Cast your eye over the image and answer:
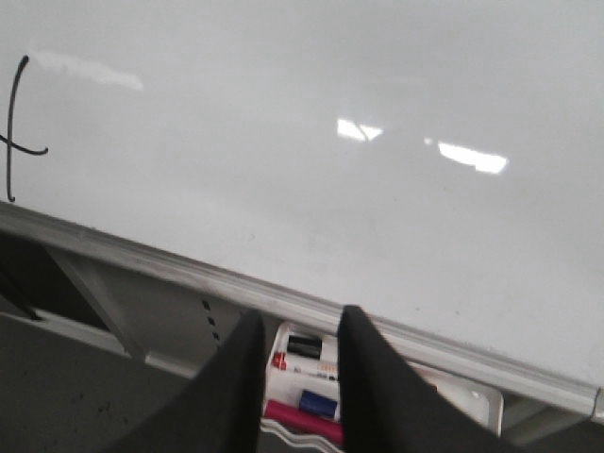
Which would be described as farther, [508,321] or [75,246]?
[75,246]

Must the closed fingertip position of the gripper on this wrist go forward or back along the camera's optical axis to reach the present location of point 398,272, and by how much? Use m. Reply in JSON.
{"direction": "forward", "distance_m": 0.147}

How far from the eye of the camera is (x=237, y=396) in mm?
76

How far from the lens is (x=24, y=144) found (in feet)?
0.970

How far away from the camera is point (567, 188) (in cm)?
23.8

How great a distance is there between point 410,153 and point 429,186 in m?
0.021

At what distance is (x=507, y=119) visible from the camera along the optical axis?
236 millimetres

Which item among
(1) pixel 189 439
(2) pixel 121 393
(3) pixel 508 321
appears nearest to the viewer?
(1) pixel 189 439

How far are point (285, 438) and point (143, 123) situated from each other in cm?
28.0

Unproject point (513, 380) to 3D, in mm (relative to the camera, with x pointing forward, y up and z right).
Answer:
(259, -91, 116)

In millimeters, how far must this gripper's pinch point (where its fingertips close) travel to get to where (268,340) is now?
317

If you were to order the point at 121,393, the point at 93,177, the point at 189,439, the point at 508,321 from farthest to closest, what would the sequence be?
the point at 121,393 > the point at 93,177 > the point at 508,321 > the point at 189,439

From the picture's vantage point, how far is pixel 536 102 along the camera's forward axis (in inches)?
9.15

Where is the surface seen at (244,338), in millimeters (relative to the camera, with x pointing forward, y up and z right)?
(95, -25, -13)

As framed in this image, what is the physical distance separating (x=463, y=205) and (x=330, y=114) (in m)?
0.087

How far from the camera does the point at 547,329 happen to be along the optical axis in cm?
25.5

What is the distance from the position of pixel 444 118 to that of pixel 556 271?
10.1 cm

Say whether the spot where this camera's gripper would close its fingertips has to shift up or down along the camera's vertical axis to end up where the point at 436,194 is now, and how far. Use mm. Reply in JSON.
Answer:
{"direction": "up", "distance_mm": 44}

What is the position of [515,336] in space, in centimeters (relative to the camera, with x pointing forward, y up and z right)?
(25.9, -6.7, 11.7)

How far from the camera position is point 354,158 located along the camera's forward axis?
0.256 meters

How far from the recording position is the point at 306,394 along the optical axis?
405 millimetres

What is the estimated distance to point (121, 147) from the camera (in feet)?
0.927

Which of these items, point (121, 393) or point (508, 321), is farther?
point (121, 393)

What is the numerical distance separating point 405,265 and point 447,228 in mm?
31

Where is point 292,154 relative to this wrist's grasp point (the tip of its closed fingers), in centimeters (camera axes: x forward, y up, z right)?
(14.5, 6.7, -0.8)

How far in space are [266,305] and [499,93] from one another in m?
0.174
